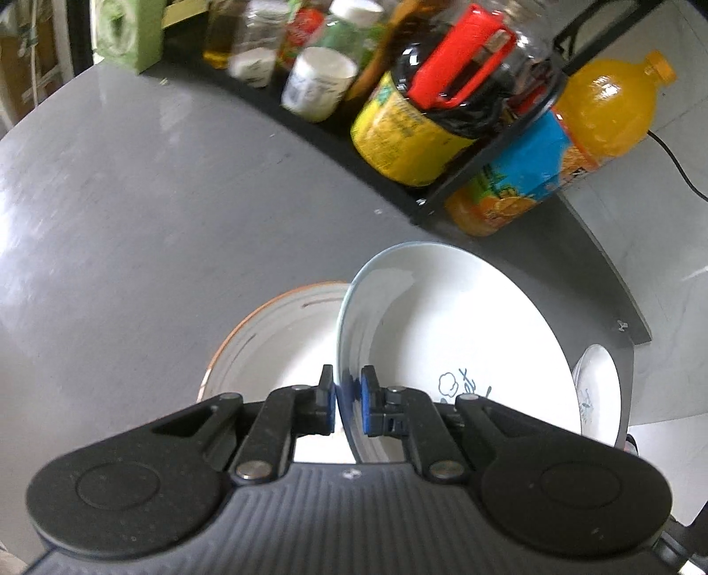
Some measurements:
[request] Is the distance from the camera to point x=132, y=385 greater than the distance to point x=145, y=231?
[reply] no
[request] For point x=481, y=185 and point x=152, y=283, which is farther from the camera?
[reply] Point x=481, y=185 sits farther back.
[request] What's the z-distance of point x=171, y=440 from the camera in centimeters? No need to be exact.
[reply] 6 cm.
